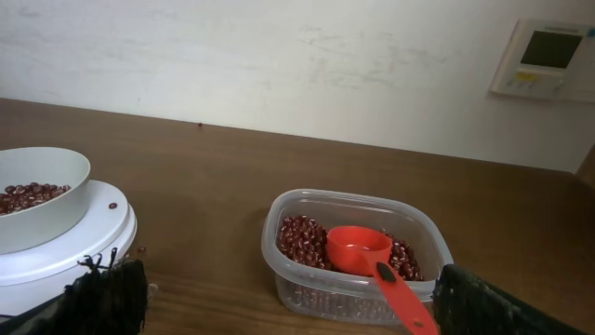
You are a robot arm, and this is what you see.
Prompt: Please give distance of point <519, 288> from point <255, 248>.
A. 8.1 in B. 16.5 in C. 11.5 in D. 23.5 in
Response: C. 11.5 in

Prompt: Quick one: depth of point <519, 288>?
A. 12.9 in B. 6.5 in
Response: A. 12.9 in

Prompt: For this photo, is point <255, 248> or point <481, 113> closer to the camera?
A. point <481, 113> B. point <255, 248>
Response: B. point <255, 248>

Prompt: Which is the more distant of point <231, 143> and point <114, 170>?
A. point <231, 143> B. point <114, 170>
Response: A. point <231, 143>

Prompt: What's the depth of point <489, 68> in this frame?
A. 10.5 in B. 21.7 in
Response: B. 21.7 in

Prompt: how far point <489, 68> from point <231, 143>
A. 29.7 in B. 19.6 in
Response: B. 19.6 in

